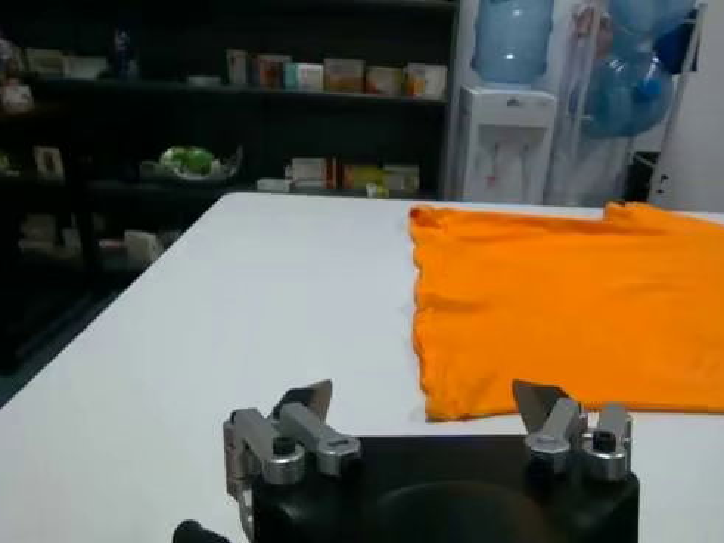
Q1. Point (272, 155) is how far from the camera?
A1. The camera is 2.12 metres from point (272, 155).

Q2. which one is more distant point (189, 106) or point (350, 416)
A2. The more distant is point (189, 106).

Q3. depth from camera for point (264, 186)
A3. Depth: 1.94 metres.

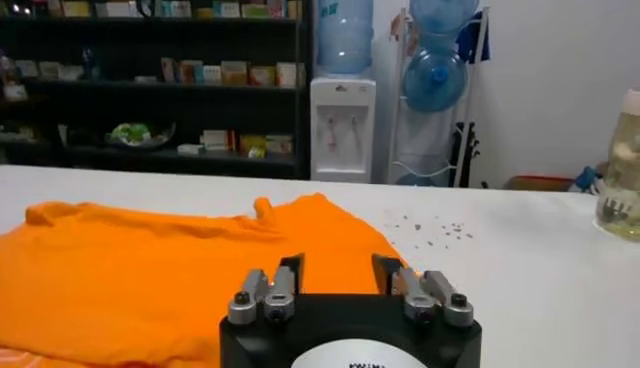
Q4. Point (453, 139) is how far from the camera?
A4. The camera is 1.81 metres from point (453, 139).

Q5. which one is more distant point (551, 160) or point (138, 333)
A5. The more distant is point (551, 160).

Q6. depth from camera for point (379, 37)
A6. Depth: 1.72 metres.

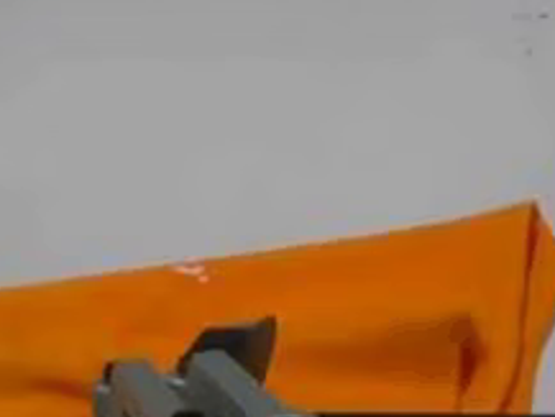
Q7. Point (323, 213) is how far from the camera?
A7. The camera is 0.42 metres from point (323, 213).

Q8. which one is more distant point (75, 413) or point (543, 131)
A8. The more distant is point (543, 131).

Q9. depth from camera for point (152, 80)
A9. Depth: 0.55 metres.

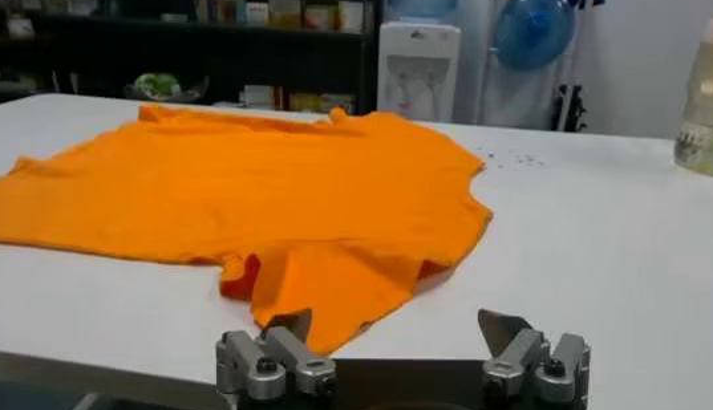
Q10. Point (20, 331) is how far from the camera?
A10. The camera is 0.30 metres from point (20, 331).

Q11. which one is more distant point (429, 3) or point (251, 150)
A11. The more distant is point (429, 3).

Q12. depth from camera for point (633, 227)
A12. Depth: 0.44 metres.

